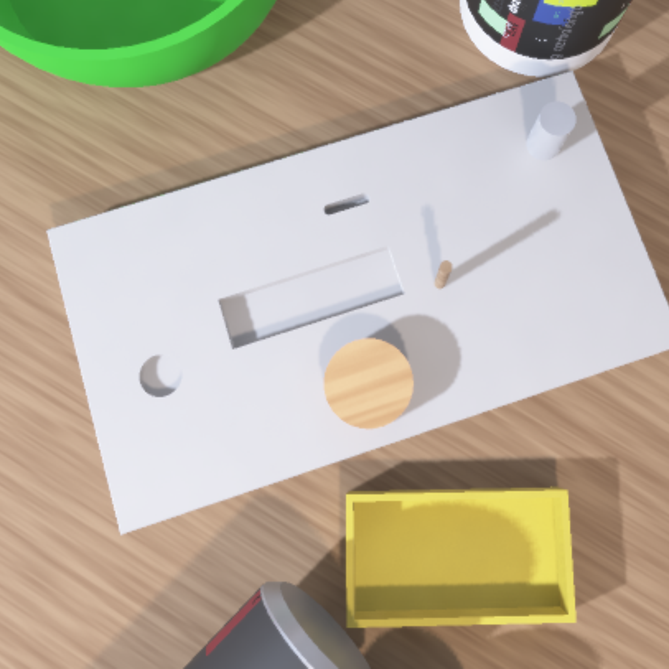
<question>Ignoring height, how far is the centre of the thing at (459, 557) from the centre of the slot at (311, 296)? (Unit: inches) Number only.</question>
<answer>4.3</answer>
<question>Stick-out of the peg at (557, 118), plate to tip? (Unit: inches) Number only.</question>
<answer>1.0</answer>
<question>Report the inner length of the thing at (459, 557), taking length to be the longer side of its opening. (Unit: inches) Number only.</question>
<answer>3.0</answer>
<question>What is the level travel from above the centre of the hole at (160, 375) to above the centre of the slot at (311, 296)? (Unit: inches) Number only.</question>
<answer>2.5</answer>
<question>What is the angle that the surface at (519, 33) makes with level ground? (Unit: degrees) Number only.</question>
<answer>90</answer>
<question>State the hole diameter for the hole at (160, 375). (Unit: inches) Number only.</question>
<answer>0.6</answer>
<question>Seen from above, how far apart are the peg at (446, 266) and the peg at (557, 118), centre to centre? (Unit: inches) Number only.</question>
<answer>2.8</answer>
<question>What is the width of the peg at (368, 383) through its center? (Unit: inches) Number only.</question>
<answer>1.2</answer>
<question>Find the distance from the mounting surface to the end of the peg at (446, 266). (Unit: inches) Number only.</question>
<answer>1.2</answer>
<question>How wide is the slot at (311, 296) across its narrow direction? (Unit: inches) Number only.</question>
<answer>0.8</answer>
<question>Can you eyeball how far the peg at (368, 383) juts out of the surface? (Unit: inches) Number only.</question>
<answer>0.5</answer>
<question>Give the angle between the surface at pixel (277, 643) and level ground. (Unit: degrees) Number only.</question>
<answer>27</answer>
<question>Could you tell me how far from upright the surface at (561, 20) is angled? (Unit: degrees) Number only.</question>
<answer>0</answer>
